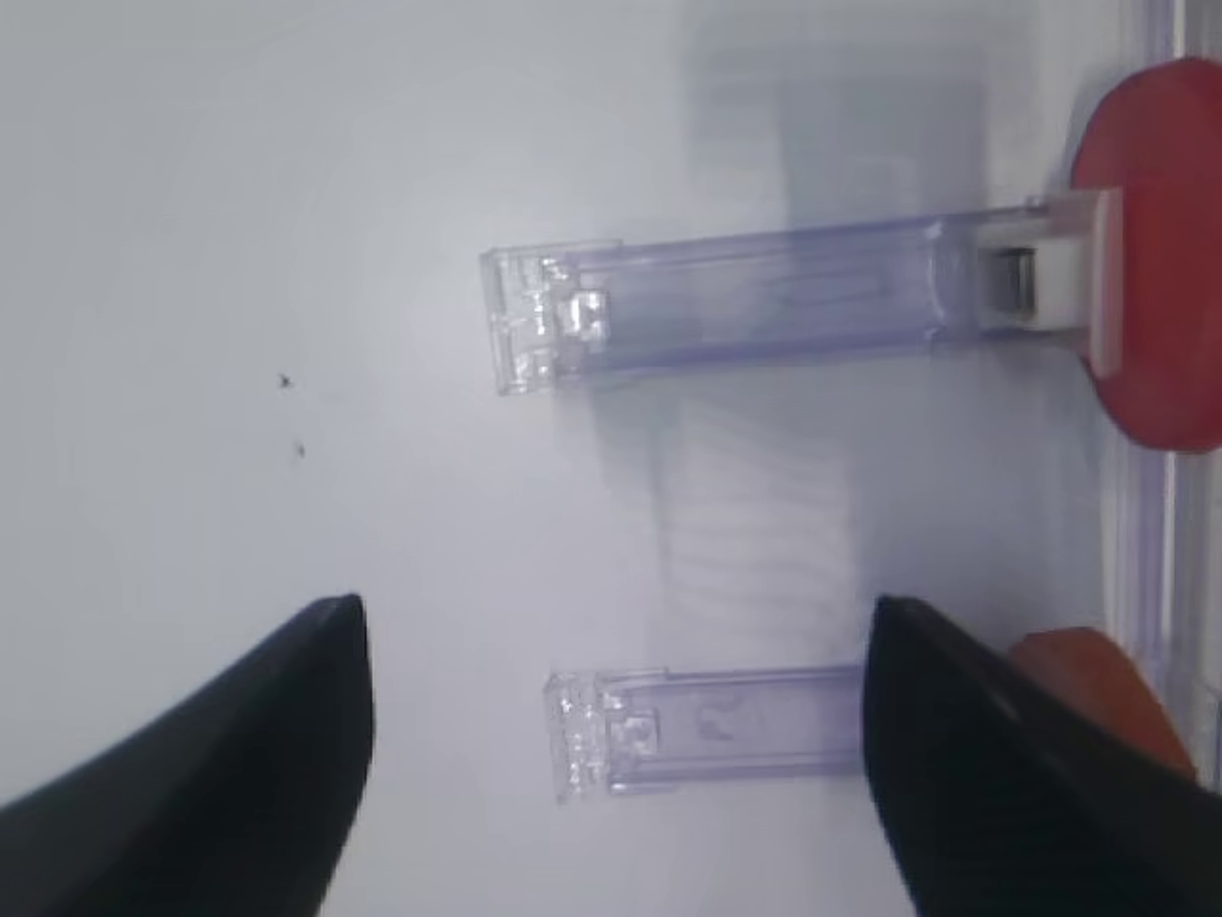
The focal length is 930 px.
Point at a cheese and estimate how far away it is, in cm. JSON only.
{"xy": [1089, 688], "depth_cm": 20.3}
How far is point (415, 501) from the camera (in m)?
0.269
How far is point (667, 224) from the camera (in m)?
0.246
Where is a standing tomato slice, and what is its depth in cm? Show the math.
Pixel: (1156, 268)
Opposite edges: (1146, 69), (1146, 446)
Size in the image = 446 - 69 = 377 px
True size ≈ 7.6 cm
Distance from the camera = focal length × true size / size in the image = 930 × 7.6 / 377 = 18.7 cm
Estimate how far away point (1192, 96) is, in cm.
17.4
